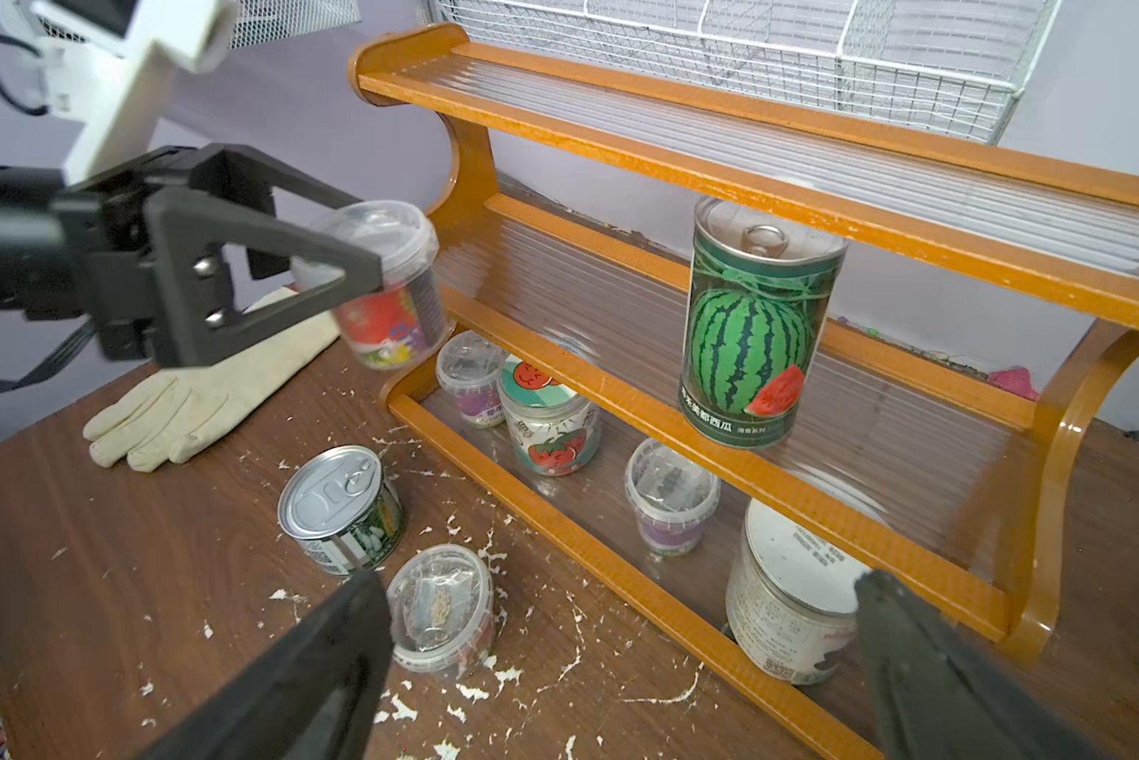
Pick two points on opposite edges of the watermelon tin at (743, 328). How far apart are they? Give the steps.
True size ≈ 6.5 cm
Endpoints: (688, 311), (814, 350)
Apparent size = √((814 - 688)² + (350 - 311)²) = 132 px
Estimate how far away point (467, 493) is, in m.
0.450
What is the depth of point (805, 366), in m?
0.261
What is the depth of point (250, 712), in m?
0.063
